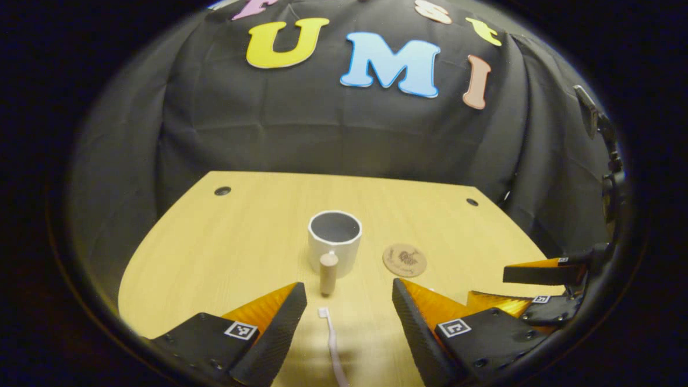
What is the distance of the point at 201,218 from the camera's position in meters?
0.381

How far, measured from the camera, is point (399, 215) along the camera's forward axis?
485mm

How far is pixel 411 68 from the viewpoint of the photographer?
545 mm

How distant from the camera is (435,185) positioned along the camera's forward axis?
0.708 m

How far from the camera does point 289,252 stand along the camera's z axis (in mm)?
336

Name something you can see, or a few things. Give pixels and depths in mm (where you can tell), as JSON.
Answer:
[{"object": "white cup", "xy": [335, 239]}, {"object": "pale toothbrush", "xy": [334, 346]}, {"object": "round cork coaster", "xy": [405, 260], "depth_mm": 339}, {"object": "light wooden table", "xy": [232, 241], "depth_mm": 334}, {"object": "wooden handle", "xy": [328, 273], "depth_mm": 221}]

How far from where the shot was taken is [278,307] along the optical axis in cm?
9.2

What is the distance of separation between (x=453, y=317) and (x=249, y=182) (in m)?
0.656

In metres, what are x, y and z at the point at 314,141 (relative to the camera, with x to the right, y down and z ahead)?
(-0.116, -0.230, 0.699)

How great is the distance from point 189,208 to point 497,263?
2.843 feet

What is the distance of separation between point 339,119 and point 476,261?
2.250 ft

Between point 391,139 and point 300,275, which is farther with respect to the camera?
point 391,139

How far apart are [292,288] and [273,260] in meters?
0.219

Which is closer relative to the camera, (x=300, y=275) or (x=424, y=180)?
(x=300, y=275)

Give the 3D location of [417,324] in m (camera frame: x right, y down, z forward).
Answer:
(0.039, 0.078, 0.070)

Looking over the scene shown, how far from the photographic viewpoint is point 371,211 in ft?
1.622

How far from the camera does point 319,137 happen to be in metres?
0.692

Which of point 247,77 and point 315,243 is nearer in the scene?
point 315,243
